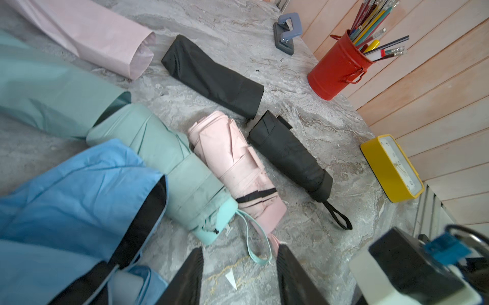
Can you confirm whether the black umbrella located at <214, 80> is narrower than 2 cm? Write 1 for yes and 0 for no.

0

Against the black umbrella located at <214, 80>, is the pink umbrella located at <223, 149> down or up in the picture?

down

